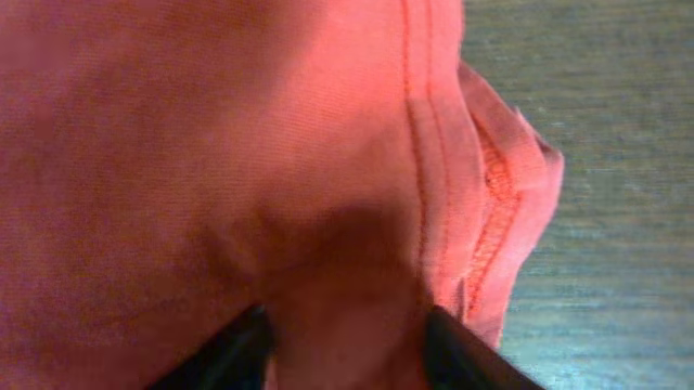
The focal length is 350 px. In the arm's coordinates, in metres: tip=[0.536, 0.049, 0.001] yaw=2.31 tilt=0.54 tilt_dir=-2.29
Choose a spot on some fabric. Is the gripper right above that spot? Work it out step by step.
Fabric: pixel (266, 153)
Spot straight below the gripper: (343, 322)
Gap right in the image ≈ -0.021 m
Gap up in the image ≈ 0.046 m
Image right, in the arm's axes = (cos(yaw), sin(yaw)) = (cos(2.31), sin(2.31)) = (-0.674, 0.739)
Image up, in the arm's axes = (-sin(yaw), cos(yaw)) = (-0.739, -0.674)
Move = gap right · image right + gap up · image up = -0.021 · (-0.674, 0.739) + 0.046 · (-0.739, -0.674) = (-0.020, -0.047) m
Goal = tip + move = (0.536, 0.049) + (-0.020, -0.047) = (0.516, 0.002) m
Length of the move = √((-0.020)² + (-0.047)²) = 0.051 m
Lined up (within 0.02 m)? 0.051 ≥ 0.02, so no
